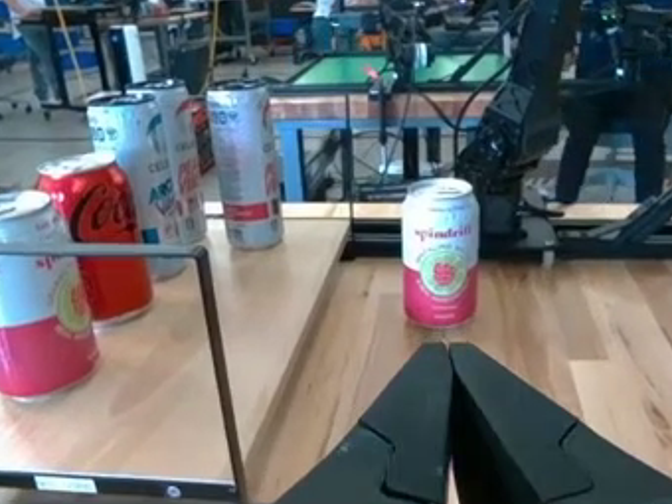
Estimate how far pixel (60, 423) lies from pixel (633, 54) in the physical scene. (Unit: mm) 1690 millimeters
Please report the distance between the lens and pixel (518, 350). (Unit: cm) 52.1 centimeters
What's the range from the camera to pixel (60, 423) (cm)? 40.1 centimeters
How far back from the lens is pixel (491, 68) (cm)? 194.8 centimeters
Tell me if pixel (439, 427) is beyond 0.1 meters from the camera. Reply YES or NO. NO
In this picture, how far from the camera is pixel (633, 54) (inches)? 64.6 inches
